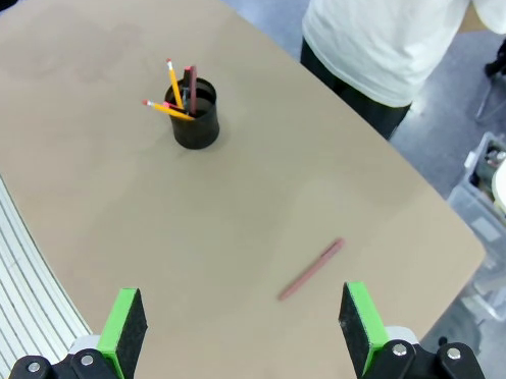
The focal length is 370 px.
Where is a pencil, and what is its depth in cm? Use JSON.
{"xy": [340, 241], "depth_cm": 57.5}
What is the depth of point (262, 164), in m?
0.630
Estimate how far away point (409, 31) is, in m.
0.629
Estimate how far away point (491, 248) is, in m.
1.460
